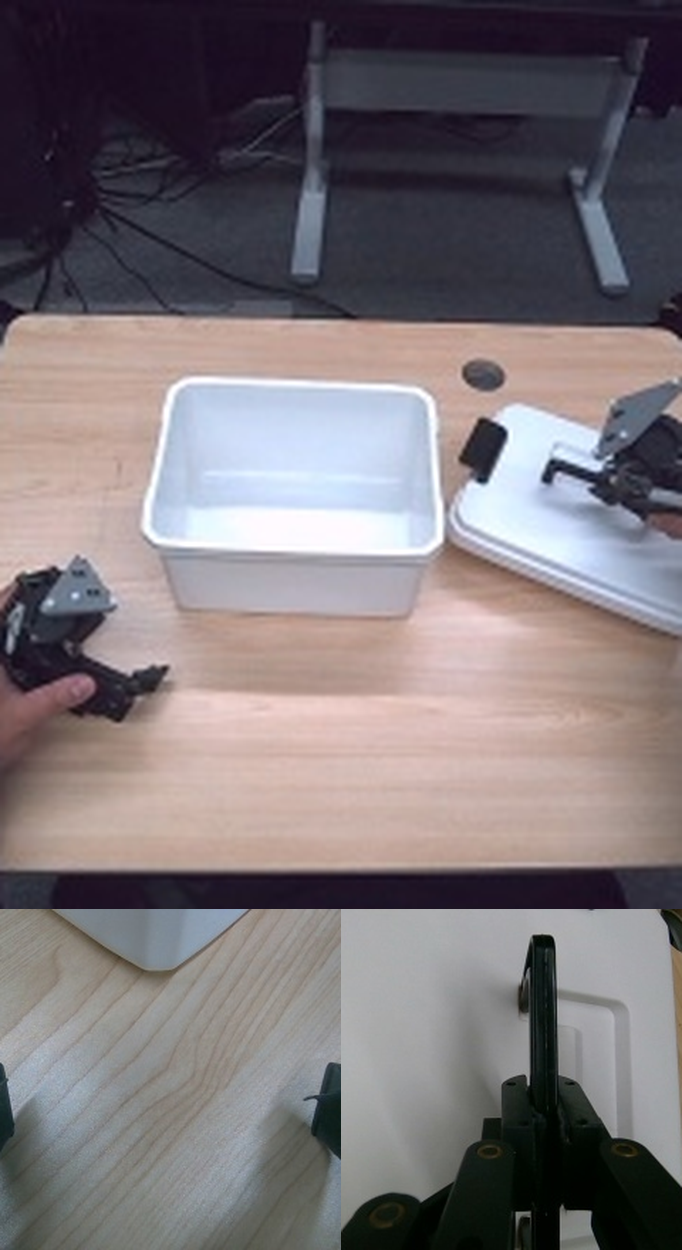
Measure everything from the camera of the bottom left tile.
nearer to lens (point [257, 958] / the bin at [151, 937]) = The bin at [151, 937].
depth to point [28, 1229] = 0.09 m.
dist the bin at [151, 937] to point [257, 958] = 0.05 m.
